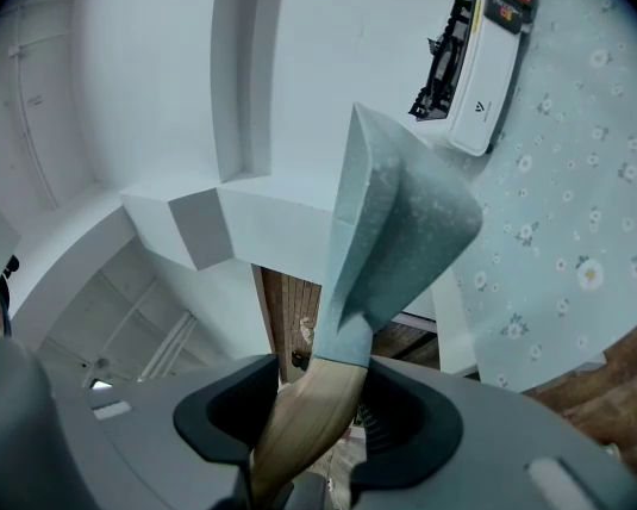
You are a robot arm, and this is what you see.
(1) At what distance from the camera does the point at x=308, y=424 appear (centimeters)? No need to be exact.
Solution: approx. 6 cm
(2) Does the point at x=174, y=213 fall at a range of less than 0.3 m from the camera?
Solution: no
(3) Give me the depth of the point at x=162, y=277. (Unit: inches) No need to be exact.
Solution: approx. 48 in
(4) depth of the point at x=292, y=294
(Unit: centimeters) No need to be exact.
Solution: approx. 120 cm
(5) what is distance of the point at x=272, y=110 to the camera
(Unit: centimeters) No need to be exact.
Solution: approx. 54 cm
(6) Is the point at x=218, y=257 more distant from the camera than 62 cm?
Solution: yes
